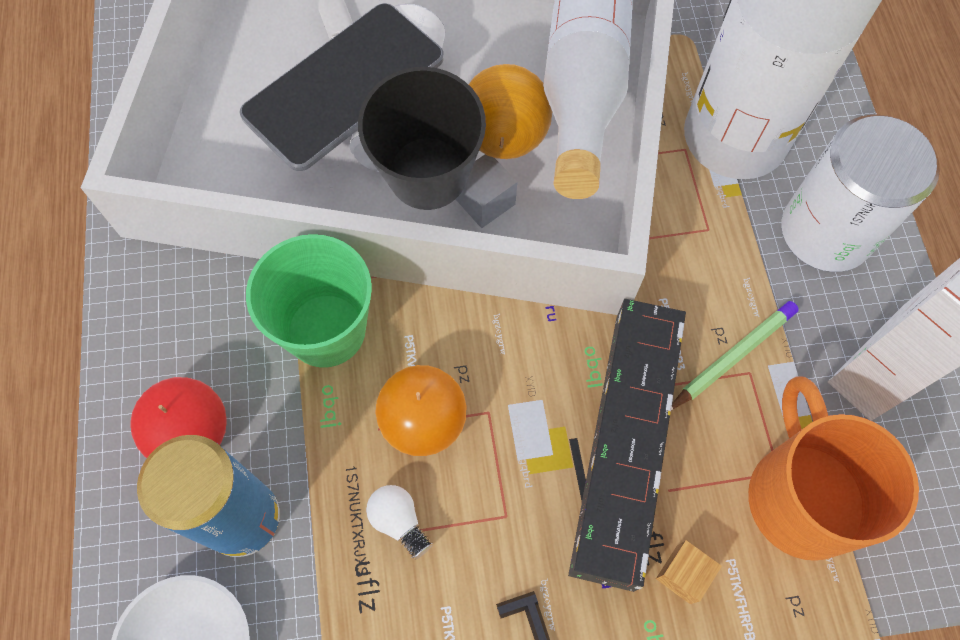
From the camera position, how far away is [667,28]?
66.5 cm

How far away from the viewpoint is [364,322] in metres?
0.597

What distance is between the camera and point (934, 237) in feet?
4.526

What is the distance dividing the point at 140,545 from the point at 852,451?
0.492 m

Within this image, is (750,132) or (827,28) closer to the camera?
(827,28)

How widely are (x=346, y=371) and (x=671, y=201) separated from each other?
29.2 cm

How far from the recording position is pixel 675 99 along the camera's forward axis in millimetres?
731

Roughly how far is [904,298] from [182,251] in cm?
56.4

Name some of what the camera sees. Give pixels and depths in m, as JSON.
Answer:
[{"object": "cup", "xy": [311, 298], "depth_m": 0.654}]

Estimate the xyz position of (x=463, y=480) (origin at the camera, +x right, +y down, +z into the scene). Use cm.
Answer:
(-1.2, 11.3, 60.9)

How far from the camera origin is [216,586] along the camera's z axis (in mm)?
558

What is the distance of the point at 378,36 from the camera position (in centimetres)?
67.9

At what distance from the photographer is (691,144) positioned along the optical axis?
0.706 meters

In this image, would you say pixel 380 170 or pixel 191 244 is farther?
pixel 191 244

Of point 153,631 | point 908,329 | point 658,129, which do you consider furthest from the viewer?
point 658,129

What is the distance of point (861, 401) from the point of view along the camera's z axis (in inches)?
24.47

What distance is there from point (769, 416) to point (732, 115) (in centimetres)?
22.3

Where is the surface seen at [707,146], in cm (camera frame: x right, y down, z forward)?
(18.1, -13.8, 68.6)
